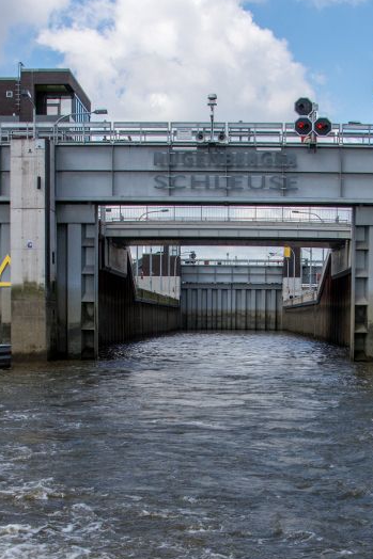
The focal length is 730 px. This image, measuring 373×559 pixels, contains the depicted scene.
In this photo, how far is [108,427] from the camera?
1601 cm

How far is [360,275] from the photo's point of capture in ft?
101

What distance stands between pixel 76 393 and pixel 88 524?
12191 millimetres

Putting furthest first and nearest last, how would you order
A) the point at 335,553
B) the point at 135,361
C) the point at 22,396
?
1. the point at 135,361
2. the point at 22,396
3. the point at 335,553

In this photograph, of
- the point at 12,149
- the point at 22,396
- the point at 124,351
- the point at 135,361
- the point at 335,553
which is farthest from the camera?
the point at 124,351

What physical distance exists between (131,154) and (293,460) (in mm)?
20635

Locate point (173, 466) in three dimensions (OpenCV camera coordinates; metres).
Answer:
(-0.21, 3.15, 12.27)

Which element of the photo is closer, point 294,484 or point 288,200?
point 294,484

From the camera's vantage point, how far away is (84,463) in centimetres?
1252

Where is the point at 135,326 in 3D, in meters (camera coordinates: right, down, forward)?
(-4.53, 4.22, 65.11)

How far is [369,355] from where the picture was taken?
30492 mm

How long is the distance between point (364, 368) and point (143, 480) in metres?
19.0

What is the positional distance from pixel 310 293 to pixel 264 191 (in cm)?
4692

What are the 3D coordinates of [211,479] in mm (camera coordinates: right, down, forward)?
(391, 3154, 11462)

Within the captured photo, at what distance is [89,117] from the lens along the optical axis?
217 ft

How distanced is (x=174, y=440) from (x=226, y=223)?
39.9 meters

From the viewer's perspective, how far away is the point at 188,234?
54697 mm

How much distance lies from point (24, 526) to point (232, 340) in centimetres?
5270

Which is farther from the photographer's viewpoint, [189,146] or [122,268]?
[122,268]

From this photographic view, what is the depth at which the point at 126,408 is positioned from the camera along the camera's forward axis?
62.0 feet

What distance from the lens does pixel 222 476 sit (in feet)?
38.3

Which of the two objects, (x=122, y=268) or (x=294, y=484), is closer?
(x=294, y=484)

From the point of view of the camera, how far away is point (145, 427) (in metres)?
16.1
